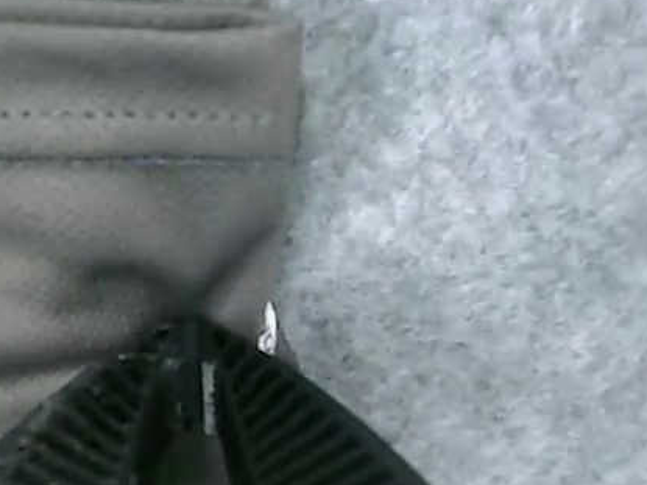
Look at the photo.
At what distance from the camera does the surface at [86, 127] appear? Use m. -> 0.104
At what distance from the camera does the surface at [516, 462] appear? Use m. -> 0.148
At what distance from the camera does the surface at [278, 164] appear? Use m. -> 0.112
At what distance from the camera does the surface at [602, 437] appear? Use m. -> 0.148
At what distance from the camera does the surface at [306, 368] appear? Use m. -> 0.131
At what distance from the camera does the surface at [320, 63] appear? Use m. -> 0.112
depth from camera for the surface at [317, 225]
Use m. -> 0.121
